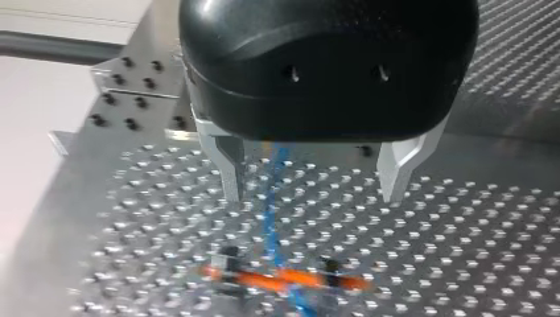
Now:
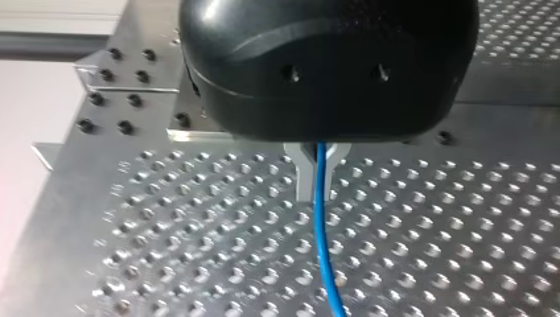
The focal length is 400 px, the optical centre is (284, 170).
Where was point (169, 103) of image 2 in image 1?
[169, 107]
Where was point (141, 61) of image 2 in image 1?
[149, 70]
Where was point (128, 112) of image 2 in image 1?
[134, 112]
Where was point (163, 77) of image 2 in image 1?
[166, 85]
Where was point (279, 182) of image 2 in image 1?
[256, 179]
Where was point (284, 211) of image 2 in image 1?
[257, 203]
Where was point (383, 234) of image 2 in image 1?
[338, 228]
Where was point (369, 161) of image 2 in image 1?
[334, 168]
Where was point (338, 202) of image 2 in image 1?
[303, 200]
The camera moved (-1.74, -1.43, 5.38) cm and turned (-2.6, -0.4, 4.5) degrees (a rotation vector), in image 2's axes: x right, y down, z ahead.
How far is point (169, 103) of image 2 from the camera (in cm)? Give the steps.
Match in image 1: (169, 107)
Lens distortion: small
Corrected for the turn = (169, 107) rotated by (2.6, 0.4, -4.5) degrees = (166, 98)
Shift in y = 98 - 103 = -5 px, too small to triangulate
Depth ~ 32.4 cm
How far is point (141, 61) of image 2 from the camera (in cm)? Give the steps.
Match in image 1: (149, 70)
Lens distortion: small
Corrected for the turn = (149, 70) rotated by (2.6, 0.4, -4.5) degrees = (142, 62)
Shift in x = 142 - 141 = 1 px, too small to triangulate
Depth ~ 35.6 cm
